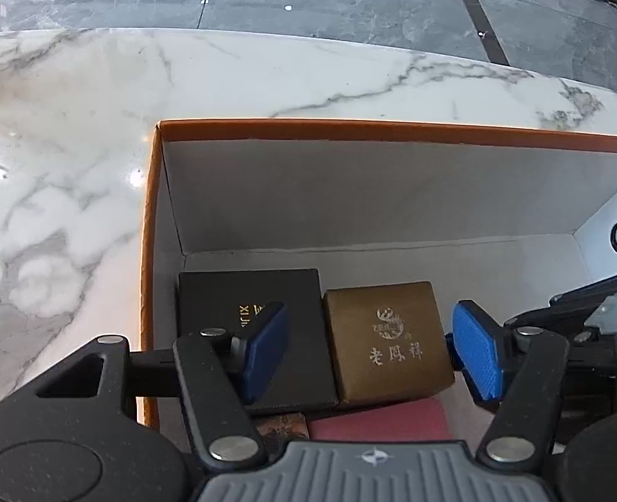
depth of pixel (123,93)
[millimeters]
343 mm
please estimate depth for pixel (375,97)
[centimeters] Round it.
38 cm
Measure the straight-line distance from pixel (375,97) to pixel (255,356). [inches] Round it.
12 in
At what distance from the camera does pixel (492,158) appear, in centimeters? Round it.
23 cm
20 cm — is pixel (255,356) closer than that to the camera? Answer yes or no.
yes
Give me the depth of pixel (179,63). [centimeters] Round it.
37 cm
